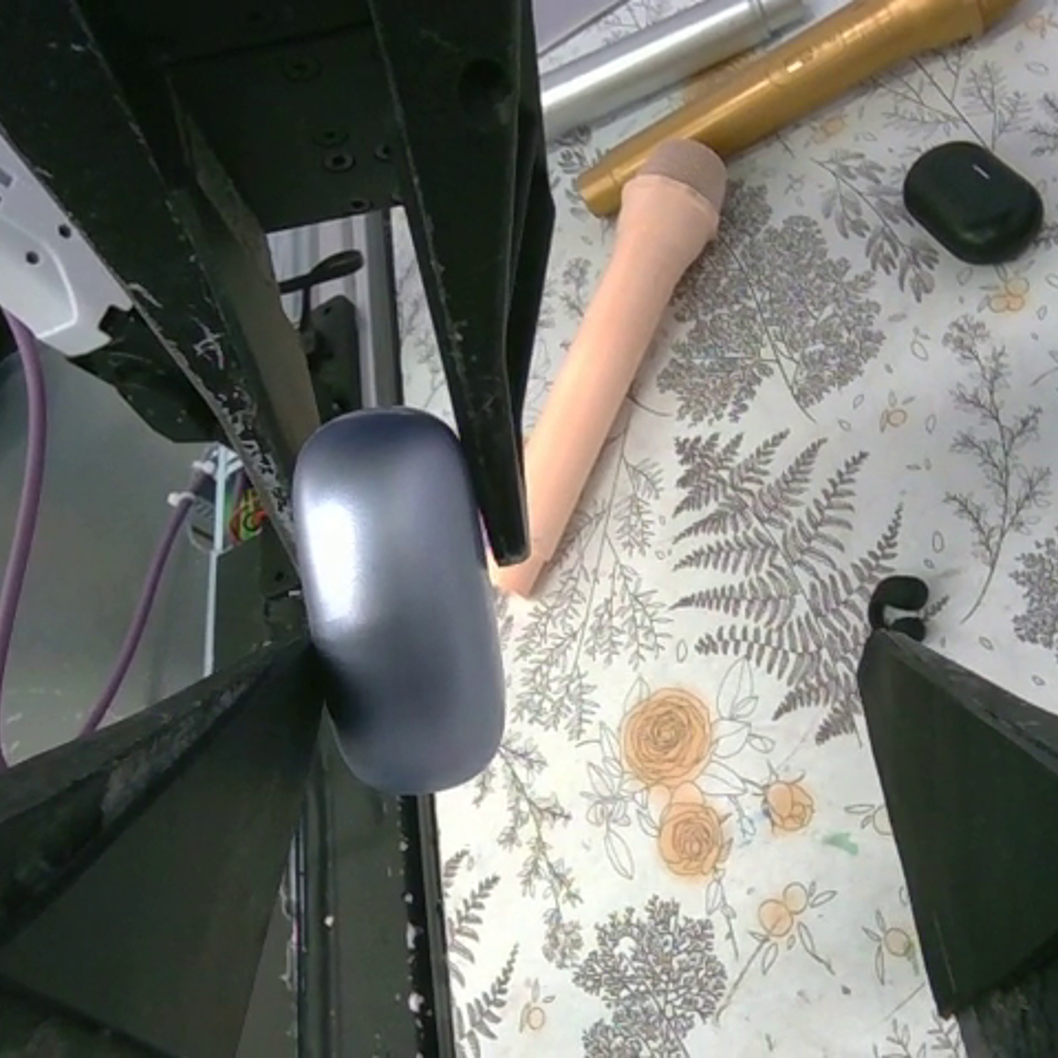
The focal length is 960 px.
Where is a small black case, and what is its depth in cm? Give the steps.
Position in the image: (973, 199)
Edges: (940, 239), (1005, 165)
Size in pixels = √((1005 - 940)² + (239 - 165)²) = 98 px
Physical size ≈ 3.8 cm
Distance from the camera = focal length · physical size / size in pixels = 960 · 3.8 / 98 = 37.2 cm
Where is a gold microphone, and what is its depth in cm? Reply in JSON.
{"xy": [796, 60], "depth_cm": 46.0}
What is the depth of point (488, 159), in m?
0.137
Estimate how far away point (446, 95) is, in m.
0.131
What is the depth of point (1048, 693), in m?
0.319
